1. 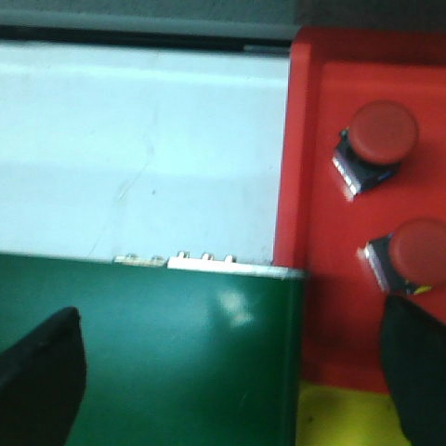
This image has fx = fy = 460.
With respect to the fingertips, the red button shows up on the right side of the frame.
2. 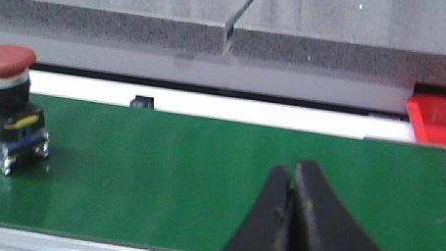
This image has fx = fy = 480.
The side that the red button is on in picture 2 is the left.
